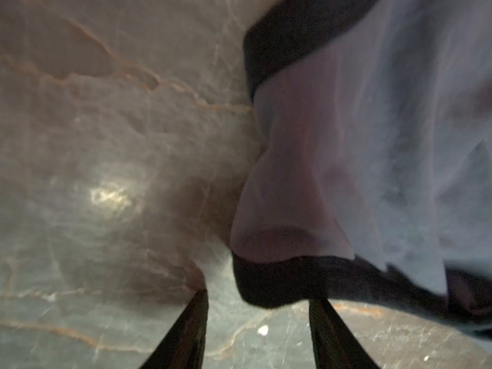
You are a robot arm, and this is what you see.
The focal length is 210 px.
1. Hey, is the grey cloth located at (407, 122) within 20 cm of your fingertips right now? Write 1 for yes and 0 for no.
1
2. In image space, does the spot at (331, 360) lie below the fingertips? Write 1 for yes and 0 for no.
1
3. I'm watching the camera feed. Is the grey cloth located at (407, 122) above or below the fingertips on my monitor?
above
